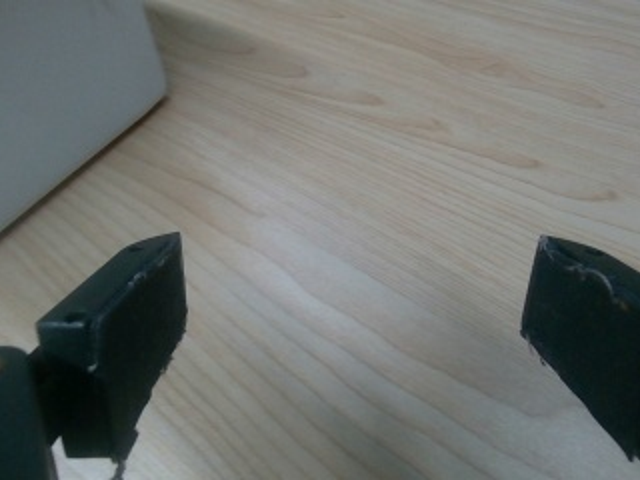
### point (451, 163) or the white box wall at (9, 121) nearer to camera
the white box wall at (9, 121)

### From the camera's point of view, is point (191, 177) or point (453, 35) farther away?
point (453, 35)

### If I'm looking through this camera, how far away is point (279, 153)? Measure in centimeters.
approximately 21.3cm

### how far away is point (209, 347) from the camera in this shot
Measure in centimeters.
approximately 15.8cm

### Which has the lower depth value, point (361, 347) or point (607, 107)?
point (361, 347)

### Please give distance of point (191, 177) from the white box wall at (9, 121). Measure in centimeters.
approximately 7.4cm

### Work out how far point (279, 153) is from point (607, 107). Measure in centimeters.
approximately 16.8cm

